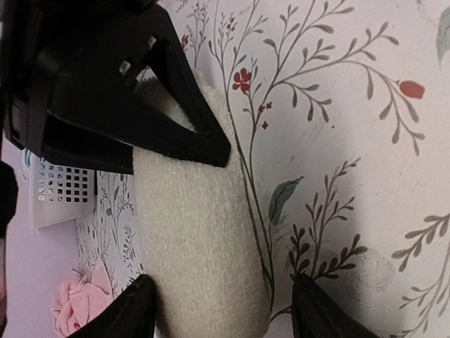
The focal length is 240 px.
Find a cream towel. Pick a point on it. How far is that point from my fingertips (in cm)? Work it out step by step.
Where the fingertips would meet: pixel (223, 287), depth ≈ 9.4 cm
Cream towel: pixel (196, 233), depth ≈ 9.0 cm
Ahead = object depth - fingertip depth = 9.0 - 9.4 = -0.4 cm
Right of the fingertips ≈ -1.1 cm
Down from the fingertips ≈ -2.5 cm
Straight-line distance = √(ahead² + right² + down²) = √((-0.4)² + (-1.1)² + (-2.5)²) = 2.8 cm
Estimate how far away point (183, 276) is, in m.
0.083
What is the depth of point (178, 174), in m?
0.098
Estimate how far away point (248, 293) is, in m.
0.088
